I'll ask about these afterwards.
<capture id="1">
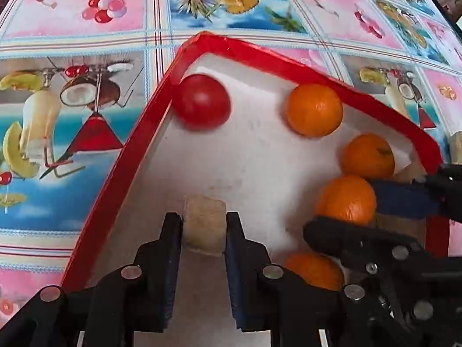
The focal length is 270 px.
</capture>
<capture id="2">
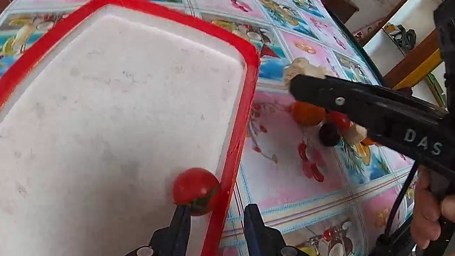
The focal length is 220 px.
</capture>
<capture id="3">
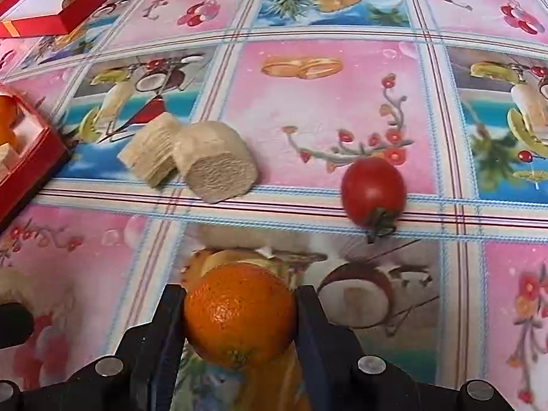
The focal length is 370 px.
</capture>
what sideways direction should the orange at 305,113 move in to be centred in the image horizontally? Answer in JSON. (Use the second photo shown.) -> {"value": "left"}
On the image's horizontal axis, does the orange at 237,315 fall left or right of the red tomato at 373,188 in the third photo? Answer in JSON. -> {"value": "left"}
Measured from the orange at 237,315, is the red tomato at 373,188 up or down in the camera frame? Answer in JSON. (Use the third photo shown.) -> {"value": "up"}
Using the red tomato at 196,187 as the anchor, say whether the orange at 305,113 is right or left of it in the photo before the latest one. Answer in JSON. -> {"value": "right"}
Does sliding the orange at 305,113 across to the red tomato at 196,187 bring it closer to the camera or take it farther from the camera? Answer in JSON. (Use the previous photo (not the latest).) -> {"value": "closer"}
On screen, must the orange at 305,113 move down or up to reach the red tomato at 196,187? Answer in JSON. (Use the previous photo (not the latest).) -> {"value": "down"}
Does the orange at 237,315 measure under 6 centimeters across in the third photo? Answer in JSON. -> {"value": true}
